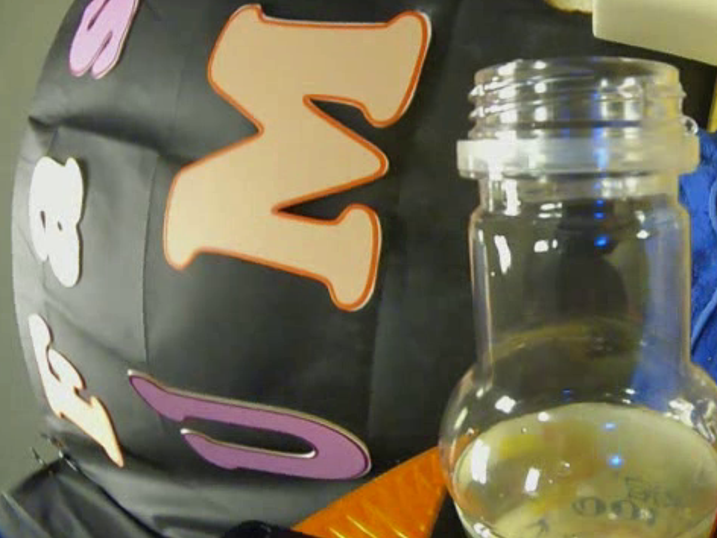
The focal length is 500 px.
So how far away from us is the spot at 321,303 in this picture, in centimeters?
Approx. 55.7 cm
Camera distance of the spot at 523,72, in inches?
Approx. 2.7 in
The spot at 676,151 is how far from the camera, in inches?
Approx. 2.5 in
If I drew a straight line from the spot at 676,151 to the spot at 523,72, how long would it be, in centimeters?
Approx. 3.0 cm
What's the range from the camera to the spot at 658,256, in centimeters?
Approx. 6.6 cm
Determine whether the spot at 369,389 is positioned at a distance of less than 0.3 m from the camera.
No
